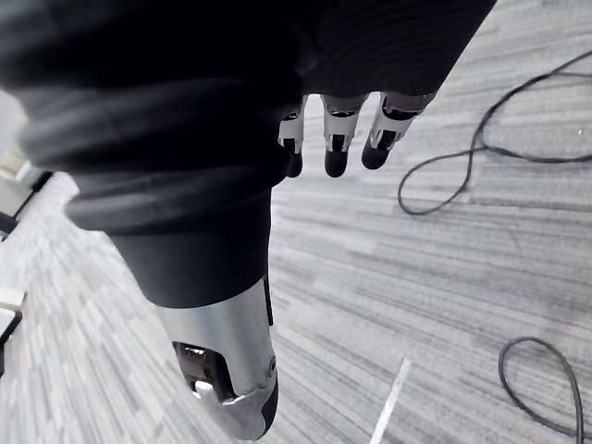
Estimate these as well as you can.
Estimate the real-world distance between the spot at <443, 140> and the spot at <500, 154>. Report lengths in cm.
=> 14.8 centimeters
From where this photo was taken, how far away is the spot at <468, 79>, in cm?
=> 75.9 centimeters
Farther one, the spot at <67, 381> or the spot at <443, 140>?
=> The spot at <67, 381>
